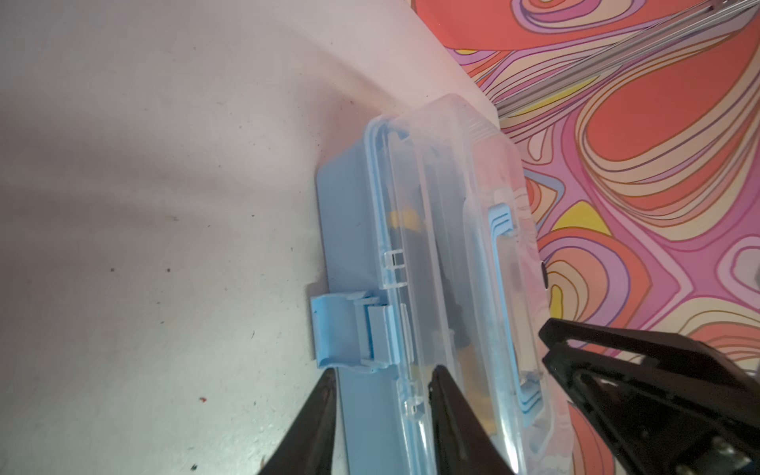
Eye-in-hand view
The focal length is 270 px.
(1) How far is the fingertip position from the blue latch located at column 354, row 323? Roughly is fine.
Solution: Close to 9 cm.
